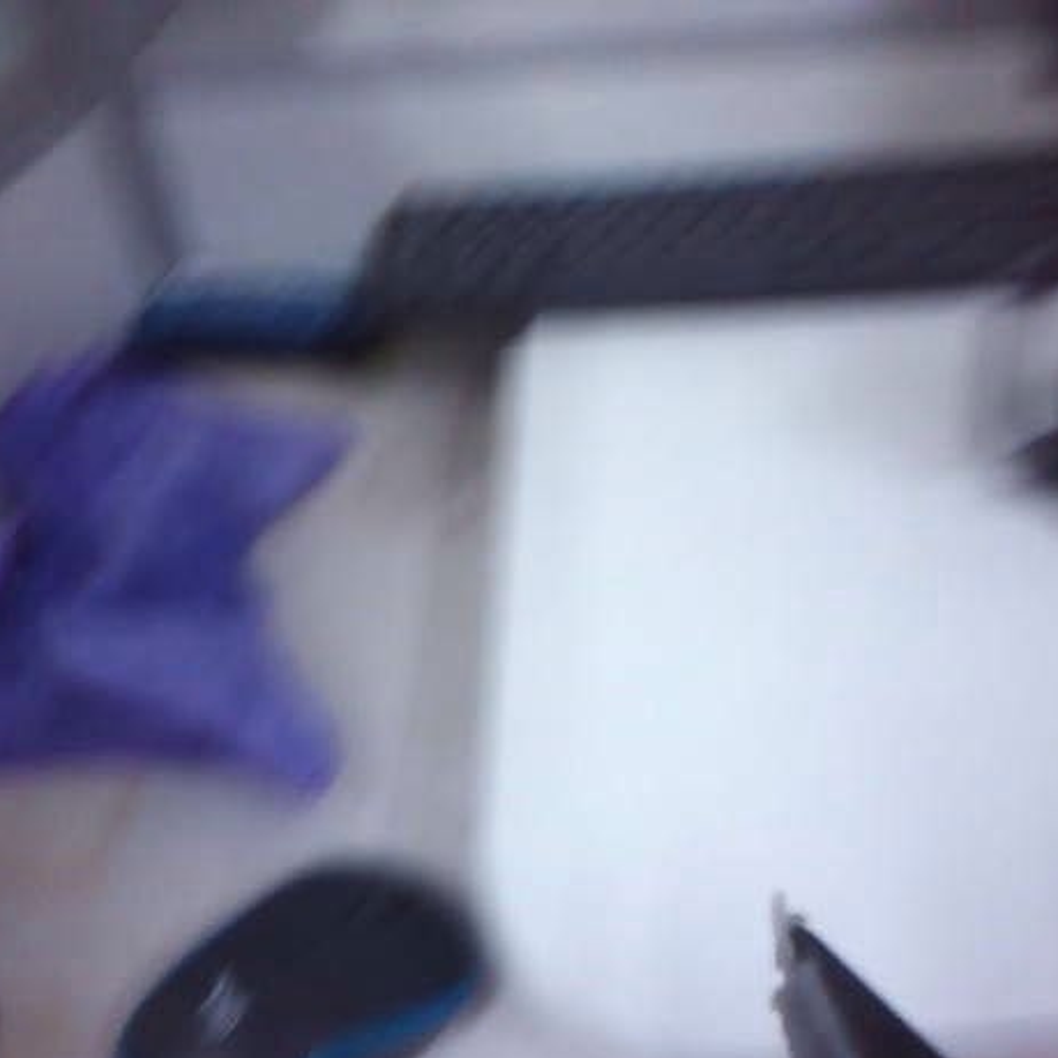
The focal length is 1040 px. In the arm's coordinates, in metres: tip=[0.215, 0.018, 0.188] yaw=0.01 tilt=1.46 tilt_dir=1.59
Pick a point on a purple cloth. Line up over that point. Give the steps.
Purple cloth: pixel (97, 632)
Where the gripper would land: below the picture
Error right in the picture ≈ -0.127 m
Error up in the picture ≈ 0.212 m
Picture right, in the arm's axes = (cos(yaw), sin(yaw)) = (cos(0.01), sin(0.01)) = (1.000, 0.010)
Picture up, in the arm's axes = (-sin(yaw), cos(yaw)) = (-0.010, 1.000)
Move = error right * picture right + error up * picture up = -0.127 * (1.000, 0.010) + 0.212 * (-0.010, 1.000) = (-0.129, 0.211) m
New position = tip + move = (0.215, 0.018) + (-0.129, 0.211) = (0.086, 0.229) m
Distance to move = sqrt((-0.129)^2 + 0.211^2) = 0.247 m
Lined up before the move (within 0.02 m)? 0.247 >= 0.02, so no
